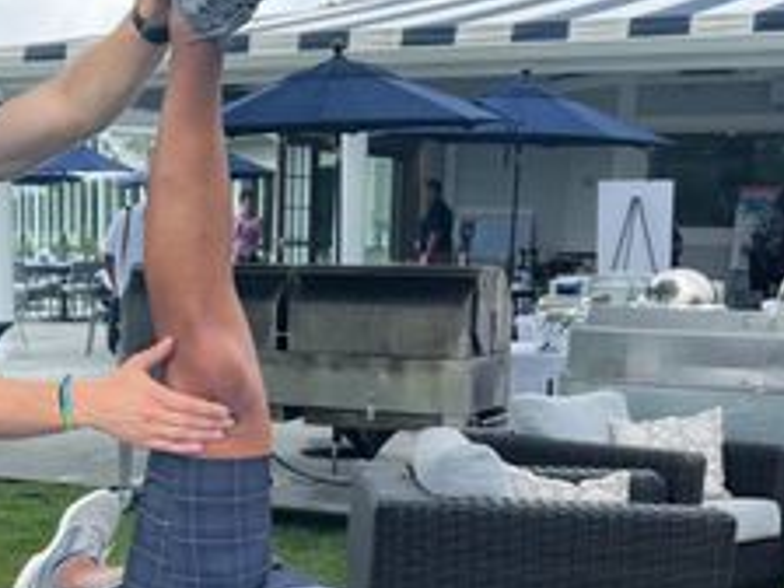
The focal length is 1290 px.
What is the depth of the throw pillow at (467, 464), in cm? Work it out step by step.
Opposite edges: (408, 460), (510, 465)
True size ≈ 31.1 cm
Size in pixels = √((510 - 408)² + (465 - 460)²) = 102 px
Distance from the camera = focal length · true size / size in pixels = 1290 · 31.1 / 102 = 393.3 cm
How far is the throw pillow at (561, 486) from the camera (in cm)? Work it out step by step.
Opposite edges: (509, 482), (631, 485)
True size ≈ 38.1 cm
Size in pixels = √((631 - 509)² + (485 - 482)²) = 122 px
Distance from the camera = focal length · true size / size in pixels = 1290 · 38.1 / 122 = 402.9 cm
